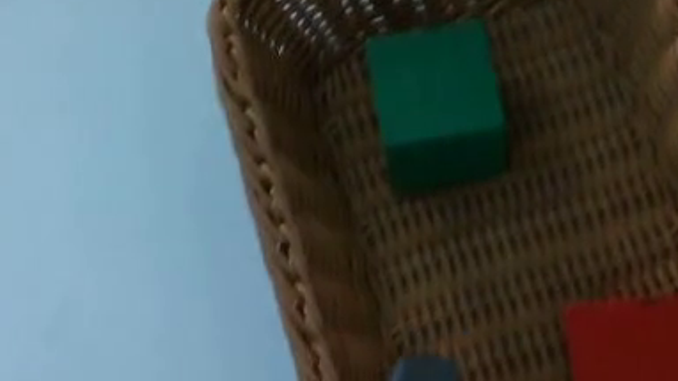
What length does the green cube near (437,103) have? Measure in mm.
Approximately 68 millimetres.
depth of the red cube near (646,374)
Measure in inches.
14.5 inches or so.
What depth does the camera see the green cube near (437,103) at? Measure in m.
Maybe 0.419 metres.
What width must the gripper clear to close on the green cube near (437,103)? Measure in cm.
I'd estimate 4.8 centimetres.
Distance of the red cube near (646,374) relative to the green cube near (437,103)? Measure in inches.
Around 5.0 inches, point to point.
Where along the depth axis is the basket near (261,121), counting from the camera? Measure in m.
The depth is 0.421 metres.
